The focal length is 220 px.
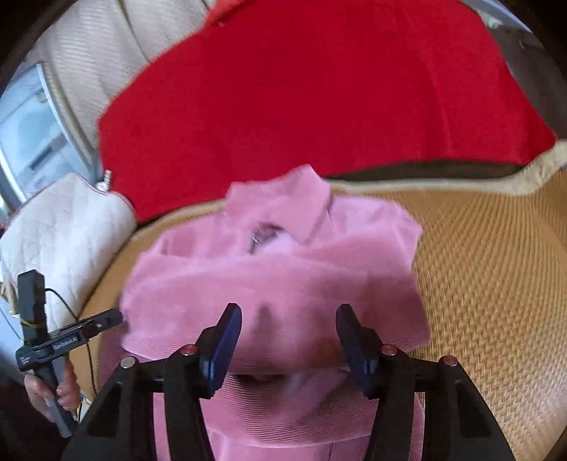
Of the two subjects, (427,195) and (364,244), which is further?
(427,195)

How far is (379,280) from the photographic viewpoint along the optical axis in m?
0.171

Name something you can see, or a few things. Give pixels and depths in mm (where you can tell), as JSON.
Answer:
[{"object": "broad red plush blanket", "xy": [319, 88]}, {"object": "pink corduroy garment", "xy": [276, 283], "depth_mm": 192}, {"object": "white quilted cushion", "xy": [71, 227]}]

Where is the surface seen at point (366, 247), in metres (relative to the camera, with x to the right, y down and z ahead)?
(0.077, -0.001, 0.198)

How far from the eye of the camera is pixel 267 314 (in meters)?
0.173

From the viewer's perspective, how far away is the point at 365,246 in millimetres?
200

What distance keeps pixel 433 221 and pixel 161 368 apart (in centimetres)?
32.6

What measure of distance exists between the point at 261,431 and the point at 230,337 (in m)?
0.092

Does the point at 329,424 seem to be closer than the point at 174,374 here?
No

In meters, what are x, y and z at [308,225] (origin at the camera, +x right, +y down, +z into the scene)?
(0.026, -0.026, 0.256)

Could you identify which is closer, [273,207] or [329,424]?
[329,424]

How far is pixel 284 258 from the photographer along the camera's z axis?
0.705 ft

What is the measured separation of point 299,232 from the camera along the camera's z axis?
25.3cm

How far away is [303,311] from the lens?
168mm

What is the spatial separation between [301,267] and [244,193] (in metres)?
0.198

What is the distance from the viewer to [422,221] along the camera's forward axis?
0.845 ft

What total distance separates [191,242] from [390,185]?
1.173 feet

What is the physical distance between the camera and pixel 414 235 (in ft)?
0.652
